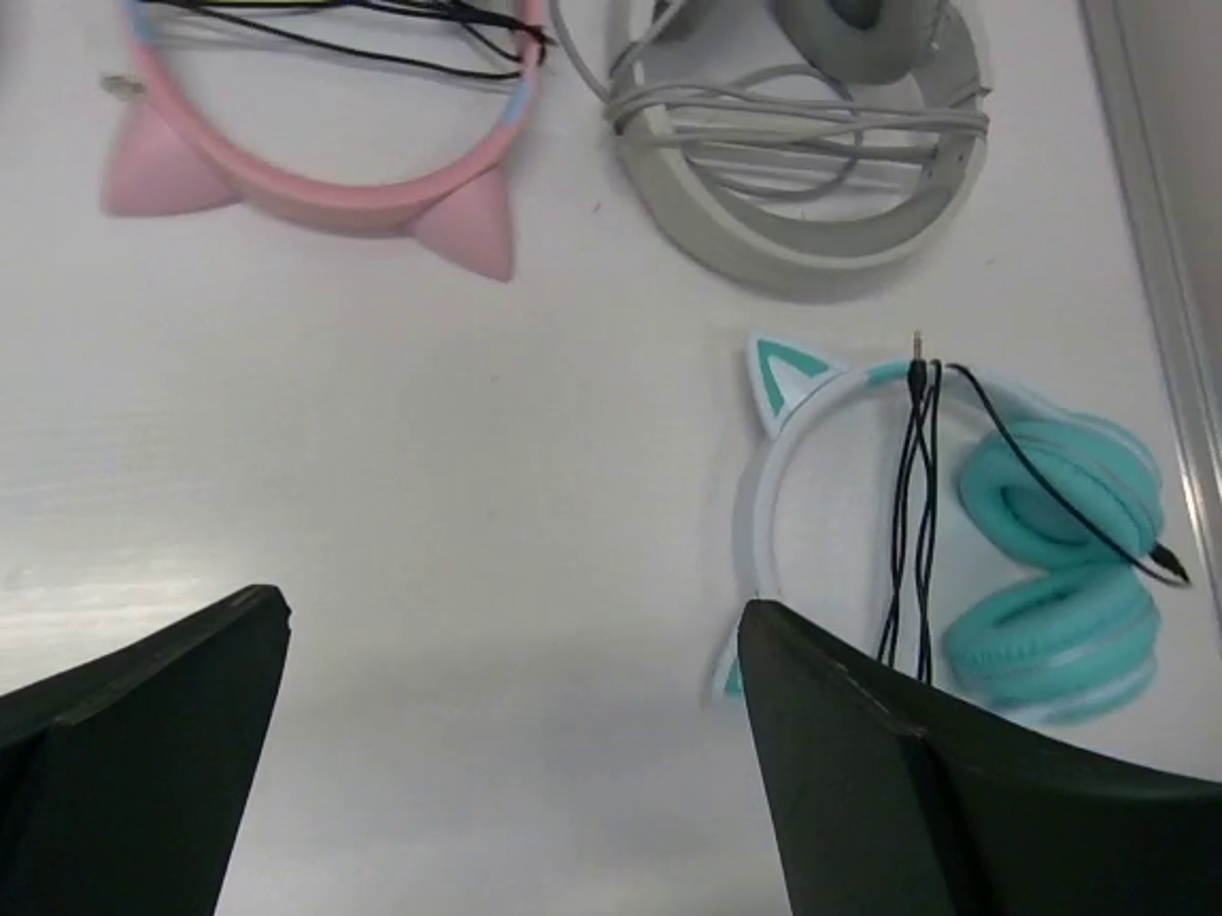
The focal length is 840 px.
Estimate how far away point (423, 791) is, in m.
0.336
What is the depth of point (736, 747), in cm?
37.8
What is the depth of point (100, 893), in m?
0.090
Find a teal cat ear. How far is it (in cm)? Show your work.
Location: (789, 370)
Opposite edges: (751, 342), (806, 399)
Size in the image = sqrt((806 - 751)**2 + (399 - 342)**2) = 79 px
Physical size ~ 3.6 cm
Depth = focal length * physical size / size in the image = 840 * 3.6 / 79 = 38.3 cm
